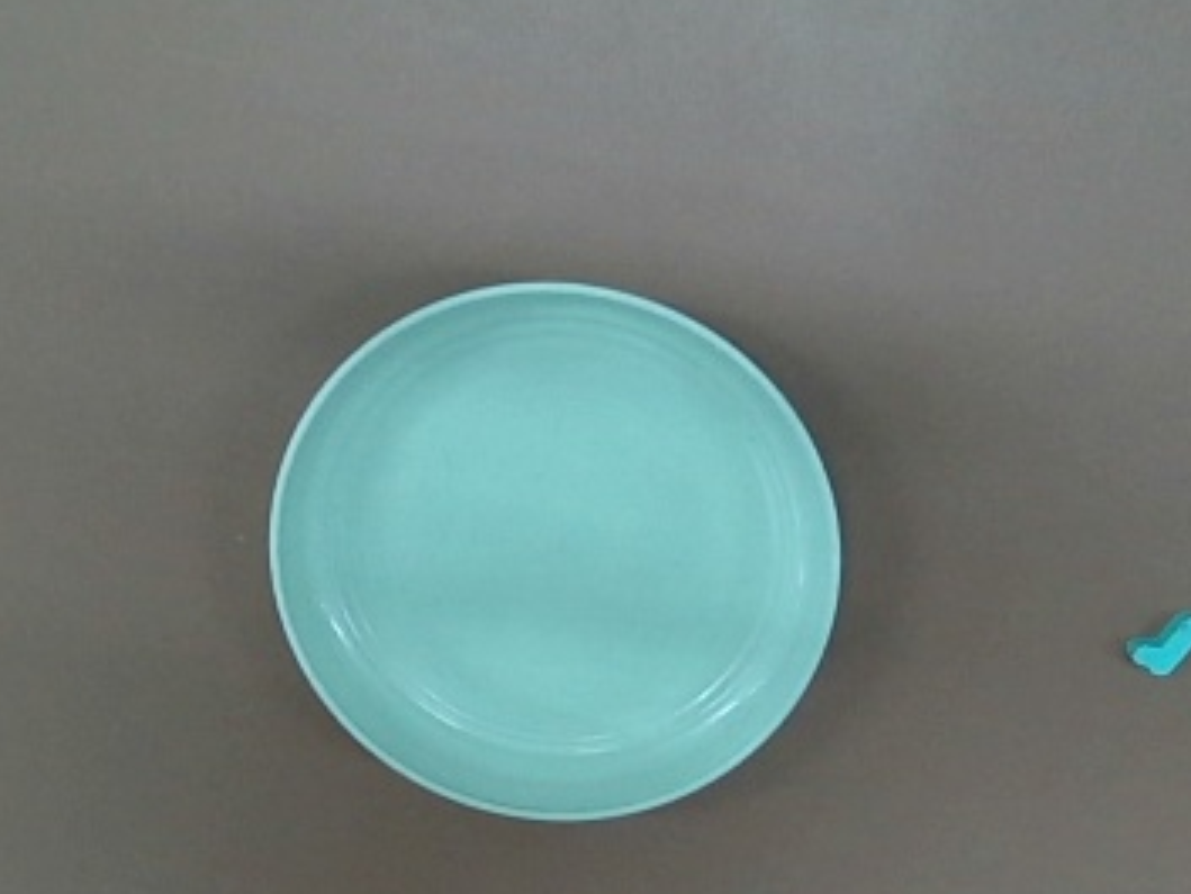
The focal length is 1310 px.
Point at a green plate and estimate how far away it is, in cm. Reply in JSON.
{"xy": [555, 534], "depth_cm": 46.7}
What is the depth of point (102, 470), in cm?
47.4
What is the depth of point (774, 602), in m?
0.463
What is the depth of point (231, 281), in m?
0.448
